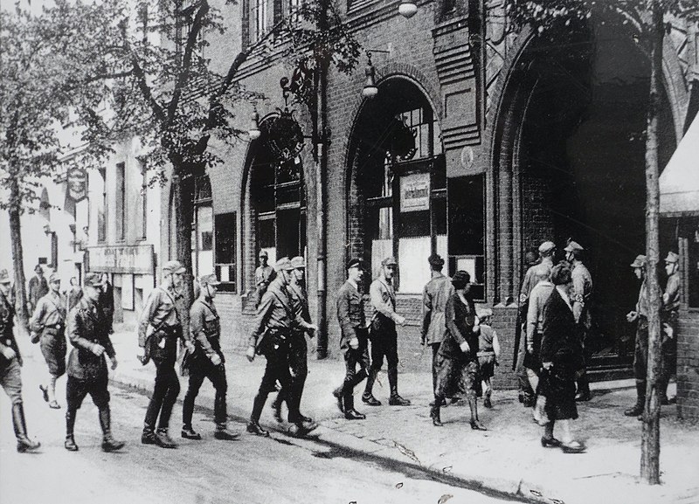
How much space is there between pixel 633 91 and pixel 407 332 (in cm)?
565

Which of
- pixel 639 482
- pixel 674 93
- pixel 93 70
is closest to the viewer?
pixel 639 482

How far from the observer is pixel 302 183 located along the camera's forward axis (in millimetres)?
15680

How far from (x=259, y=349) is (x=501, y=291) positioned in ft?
13.7

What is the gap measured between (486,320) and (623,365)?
120 inches

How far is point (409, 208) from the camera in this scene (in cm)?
1360

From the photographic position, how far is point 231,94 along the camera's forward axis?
1322cm

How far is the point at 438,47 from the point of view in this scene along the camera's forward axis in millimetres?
11938

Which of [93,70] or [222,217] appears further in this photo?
[222,217]

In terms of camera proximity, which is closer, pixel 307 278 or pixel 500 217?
pixel 500 217

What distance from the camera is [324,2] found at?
555 inches

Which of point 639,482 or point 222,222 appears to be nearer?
point 639,482

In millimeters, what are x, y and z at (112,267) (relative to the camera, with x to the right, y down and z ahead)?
(-3289, 218, 10234)

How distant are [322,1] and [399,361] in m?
6.93

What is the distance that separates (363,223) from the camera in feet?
47.5

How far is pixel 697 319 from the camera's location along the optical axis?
7.87 meters

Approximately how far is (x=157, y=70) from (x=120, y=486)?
7.65 metres

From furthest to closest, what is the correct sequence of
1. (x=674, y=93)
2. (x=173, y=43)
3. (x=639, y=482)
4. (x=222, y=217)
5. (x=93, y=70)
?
(x=222, y=217) → (x=173, y=43) → (x=93, y=70) → (x=674, y=93) → (x=639, y=482)

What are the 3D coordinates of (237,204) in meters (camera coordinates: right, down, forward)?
(-2.66, -1.12, 17.45)

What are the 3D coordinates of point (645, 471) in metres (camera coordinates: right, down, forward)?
(2.52, 1.87, 6.28)

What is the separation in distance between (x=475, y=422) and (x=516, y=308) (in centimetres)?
287

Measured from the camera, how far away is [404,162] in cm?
1366

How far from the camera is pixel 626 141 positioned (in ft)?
34.4
